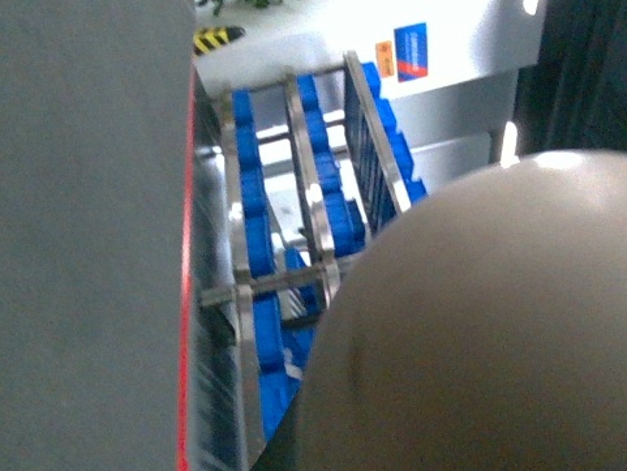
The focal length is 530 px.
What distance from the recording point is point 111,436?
1.579 feet

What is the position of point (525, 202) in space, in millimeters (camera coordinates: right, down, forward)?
(37, -6, 89)

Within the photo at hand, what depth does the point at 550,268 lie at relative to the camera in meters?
0.079

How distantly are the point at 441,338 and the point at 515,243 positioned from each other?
2.0cm

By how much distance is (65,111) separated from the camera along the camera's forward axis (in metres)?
0.548

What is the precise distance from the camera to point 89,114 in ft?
1.976

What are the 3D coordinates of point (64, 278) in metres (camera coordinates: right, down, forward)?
(-0.216, 0.037, 0.471)

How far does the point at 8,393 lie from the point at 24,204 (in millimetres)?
154

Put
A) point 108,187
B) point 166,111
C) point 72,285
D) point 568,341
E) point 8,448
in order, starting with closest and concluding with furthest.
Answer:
point 568,341
point 8,448
point 72,285
point 108,187
point 166,111

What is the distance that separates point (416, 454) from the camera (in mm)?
79

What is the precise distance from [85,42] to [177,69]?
15.45 inches

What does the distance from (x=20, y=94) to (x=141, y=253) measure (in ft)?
0.768

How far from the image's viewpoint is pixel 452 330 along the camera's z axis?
79mm

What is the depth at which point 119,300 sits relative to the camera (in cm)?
56.4

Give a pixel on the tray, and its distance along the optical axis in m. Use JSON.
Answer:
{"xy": [540, 355], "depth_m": 0.073}

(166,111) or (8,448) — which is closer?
(8,448)

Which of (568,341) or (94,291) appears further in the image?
(94,291)

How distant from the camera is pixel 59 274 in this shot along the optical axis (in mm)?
465
